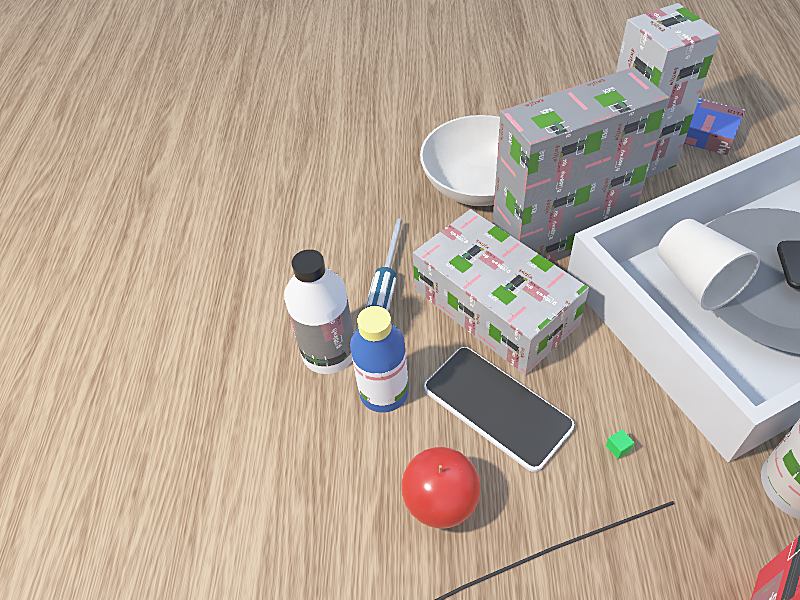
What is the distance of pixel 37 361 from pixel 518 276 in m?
0.536

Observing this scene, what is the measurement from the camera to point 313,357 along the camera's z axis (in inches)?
28.48

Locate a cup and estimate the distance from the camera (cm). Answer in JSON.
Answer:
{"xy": [705, 260], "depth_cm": 70.5}

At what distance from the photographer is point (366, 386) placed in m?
0.680

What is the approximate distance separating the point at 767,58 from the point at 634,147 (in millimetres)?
486

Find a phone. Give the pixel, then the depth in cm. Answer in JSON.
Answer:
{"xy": [500, 408], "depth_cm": 69.9}

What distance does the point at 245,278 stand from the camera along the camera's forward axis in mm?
835

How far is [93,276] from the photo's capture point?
2.788ft

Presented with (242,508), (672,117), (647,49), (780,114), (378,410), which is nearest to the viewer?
(242,508)

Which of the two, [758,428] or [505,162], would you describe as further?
[505,162]

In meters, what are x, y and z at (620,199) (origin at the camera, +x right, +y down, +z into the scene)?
(0.248, -0.113, 0.786)

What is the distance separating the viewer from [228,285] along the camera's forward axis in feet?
2.721

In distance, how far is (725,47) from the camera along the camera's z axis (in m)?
1.070

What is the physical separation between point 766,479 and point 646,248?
0.957 feet

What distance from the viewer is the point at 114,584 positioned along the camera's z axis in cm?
62.1

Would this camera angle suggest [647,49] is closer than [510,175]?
No

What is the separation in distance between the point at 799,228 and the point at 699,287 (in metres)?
0.205

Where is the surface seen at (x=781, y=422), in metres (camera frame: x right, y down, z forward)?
(0.351, 0.113, 0.644)

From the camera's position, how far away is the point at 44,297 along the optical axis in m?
0.833
